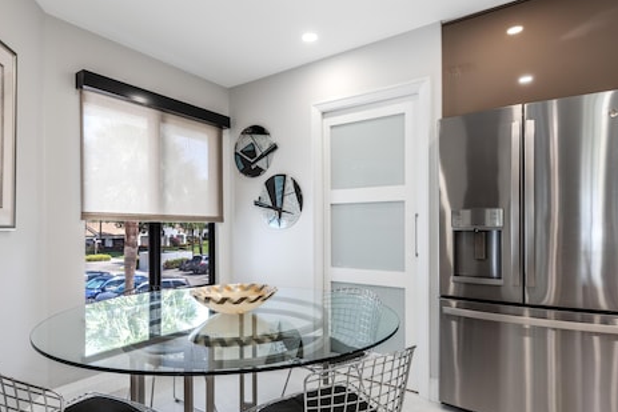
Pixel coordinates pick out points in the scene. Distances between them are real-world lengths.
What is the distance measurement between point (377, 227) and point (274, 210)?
972 millimetres

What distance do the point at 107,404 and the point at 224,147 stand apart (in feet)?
8.98

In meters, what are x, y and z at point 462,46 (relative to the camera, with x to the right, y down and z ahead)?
(1.02, -1.06, 2.72)

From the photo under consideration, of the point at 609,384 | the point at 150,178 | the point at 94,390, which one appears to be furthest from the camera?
the point at 150,178

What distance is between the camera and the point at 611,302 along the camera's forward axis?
208cm

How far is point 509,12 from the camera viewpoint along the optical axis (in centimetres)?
259

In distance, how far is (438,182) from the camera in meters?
2.65

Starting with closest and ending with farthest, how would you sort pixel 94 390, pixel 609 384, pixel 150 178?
pixel 609 384 < pixel 94 390 < pixel 150 178

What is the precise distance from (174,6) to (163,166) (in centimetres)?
123

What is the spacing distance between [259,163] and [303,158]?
49 cm

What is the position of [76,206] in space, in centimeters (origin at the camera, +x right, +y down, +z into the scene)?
(-159, 0, 258)

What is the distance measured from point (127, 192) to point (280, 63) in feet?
5.45

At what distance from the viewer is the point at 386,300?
9.92ft

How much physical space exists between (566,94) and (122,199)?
9.86 feet

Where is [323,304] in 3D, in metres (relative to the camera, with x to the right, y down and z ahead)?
(0.08, 0.59, 2.26)

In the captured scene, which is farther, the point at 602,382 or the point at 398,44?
the point at 398,44

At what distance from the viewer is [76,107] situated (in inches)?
103

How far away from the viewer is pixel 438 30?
9.21 feet

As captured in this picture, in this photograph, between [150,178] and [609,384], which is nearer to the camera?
[609,384]

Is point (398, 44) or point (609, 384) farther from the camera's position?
point (398, 44)

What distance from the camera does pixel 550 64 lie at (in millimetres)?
2448

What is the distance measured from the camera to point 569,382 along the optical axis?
2139 mm

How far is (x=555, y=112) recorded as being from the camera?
224cm
